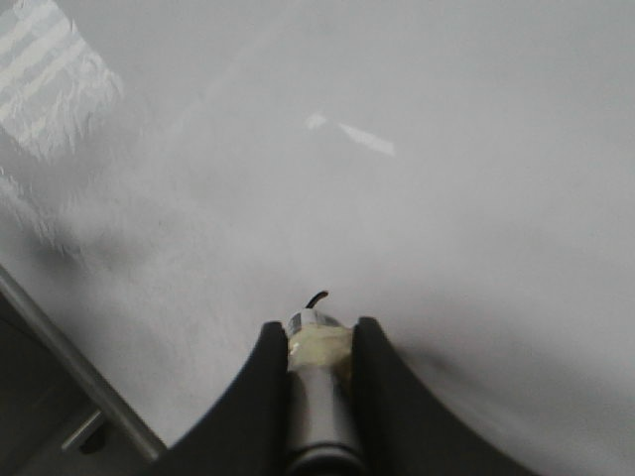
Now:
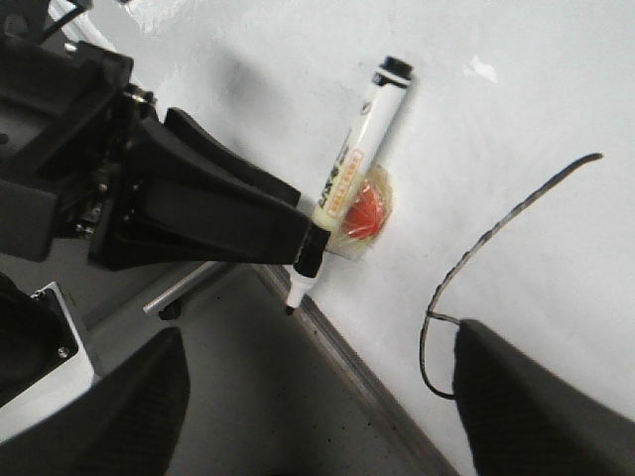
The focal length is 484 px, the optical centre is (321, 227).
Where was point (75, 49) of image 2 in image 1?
out of view
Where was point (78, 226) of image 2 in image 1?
moved
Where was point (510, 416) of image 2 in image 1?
on the gripper
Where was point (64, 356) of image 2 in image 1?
out of view
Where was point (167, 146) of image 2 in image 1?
out of view
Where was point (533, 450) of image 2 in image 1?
on the gripper
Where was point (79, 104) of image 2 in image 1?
out of view
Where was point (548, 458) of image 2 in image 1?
on the gripper
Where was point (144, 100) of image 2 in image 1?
out of view
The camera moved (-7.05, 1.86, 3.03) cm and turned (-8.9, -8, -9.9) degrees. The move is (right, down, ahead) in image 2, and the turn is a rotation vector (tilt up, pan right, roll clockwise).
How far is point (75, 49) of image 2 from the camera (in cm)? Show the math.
Match in image 1: out of view, so can't triangulate
Estimated depth: about 18.4 cm
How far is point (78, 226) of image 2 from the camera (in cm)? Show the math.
Match in image 1: it moved, so can't triangulate
Estimated depth: about 17.7 cm
